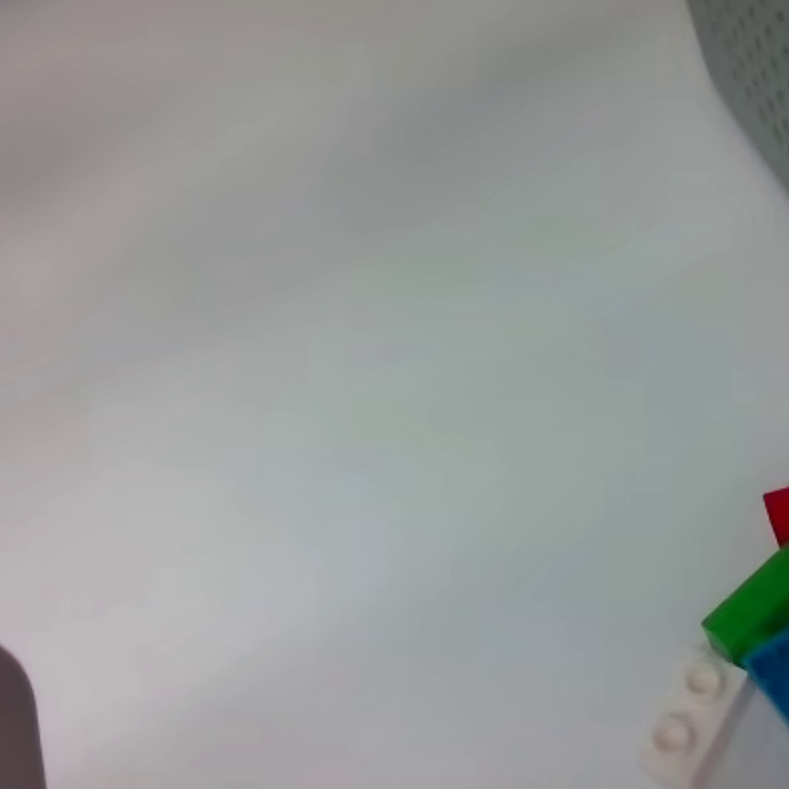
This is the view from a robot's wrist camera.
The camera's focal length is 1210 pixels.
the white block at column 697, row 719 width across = 16 mm
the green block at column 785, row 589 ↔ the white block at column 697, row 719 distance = 38 mm
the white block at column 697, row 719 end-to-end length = 33 mm
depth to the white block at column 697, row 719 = 295 mm
